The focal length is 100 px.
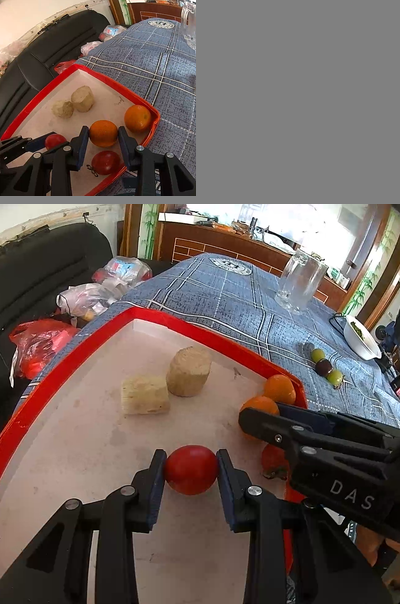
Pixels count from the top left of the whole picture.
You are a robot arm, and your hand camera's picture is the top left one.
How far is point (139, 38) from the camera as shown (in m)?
0.268

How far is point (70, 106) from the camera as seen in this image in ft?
0.550

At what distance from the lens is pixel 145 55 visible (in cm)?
18.0

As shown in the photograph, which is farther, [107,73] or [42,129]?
[107,73]

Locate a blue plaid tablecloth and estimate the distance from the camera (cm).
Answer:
[158, 62], 16.8 cm

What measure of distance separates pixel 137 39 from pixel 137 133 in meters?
0.286

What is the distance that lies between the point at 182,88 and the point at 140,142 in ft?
0.410

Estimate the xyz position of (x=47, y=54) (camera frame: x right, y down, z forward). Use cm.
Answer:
(-43.5, -37.1, 74.3)

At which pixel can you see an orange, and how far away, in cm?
(103,133), 10.8 cm

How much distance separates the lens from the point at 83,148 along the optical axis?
0.084 meters

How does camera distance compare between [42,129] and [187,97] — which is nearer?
[187,97]

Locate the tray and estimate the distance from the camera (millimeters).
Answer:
[113, 86], 160 millimeters

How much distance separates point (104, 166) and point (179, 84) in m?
0.181

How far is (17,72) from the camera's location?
64.3 cm

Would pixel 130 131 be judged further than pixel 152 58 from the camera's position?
No

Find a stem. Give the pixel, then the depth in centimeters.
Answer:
(92, 170), 9.5 centimeters

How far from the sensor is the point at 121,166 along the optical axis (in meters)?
0.092

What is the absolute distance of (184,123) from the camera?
0.107m

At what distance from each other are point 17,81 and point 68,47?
1.764 ft

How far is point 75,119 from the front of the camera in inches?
6.54

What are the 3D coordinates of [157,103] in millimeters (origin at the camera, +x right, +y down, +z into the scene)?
(93, 8, 141)
